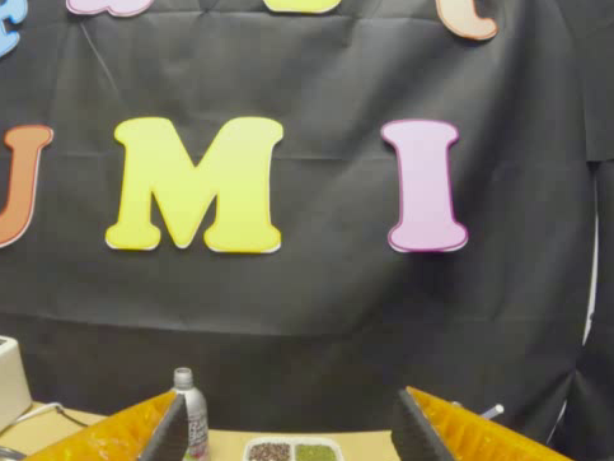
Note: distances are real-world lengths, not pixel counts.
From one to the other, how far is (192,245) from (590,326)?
919 millimetres

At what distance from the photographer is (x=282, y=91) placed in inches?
33.13

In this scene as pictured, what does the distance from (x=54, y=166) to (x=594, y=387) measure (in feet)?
4.38

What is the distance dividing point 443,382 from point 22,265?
0.95 metres

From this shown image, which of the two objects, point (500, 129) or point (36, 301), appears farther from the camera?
point (500, 129)

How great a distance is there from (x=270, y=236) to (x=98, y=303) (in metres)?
0.40

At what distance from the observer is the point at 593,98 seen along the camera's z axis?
763 mm

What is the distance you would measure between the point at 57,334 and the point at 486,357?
0.93m

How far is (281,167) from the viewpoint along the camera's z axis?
0.82m

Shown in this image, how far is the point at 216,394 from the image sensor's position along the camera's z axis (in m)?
0.78

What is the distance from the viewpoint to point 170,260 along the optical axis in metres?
0.80

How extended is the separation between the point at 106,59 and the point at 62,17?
233mm

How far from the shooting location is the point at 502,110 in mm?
811

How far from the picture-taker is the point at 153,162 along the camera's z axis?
0.81m

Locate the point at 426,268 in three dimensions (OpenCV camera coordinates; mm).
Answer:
(243, 85, 804)

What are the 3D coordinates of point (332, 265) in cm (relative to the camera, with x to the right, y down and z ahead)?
(5.1, 7.8, 80.5)

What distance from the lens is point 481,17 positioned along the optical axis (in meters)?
0.85

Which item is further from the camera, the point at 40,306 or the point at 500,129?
the point at 500,129

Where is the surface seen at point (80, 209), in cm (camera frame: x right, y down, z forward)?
(-47.3, -5.3, 76.7)

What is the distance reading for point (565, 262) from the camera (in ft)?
2.58
